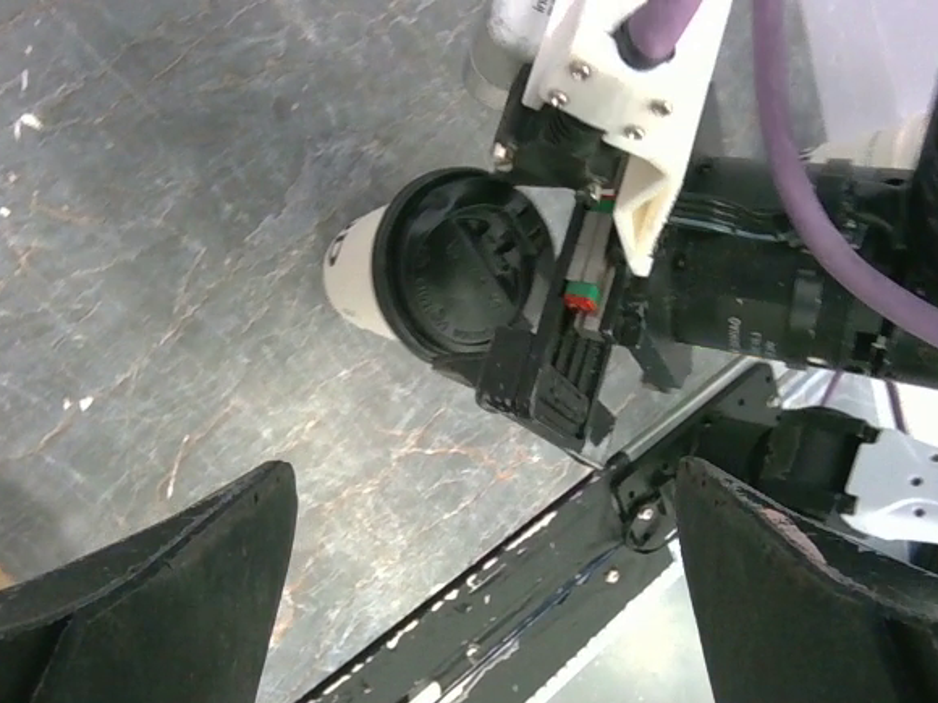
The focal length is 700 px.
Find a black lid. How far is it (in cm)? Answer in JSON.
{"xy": [463, 241], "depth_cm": 29.9}
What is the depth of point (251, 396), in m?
0.38
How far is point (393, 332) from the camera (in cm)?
30.2
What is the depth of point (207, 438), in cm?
36.6
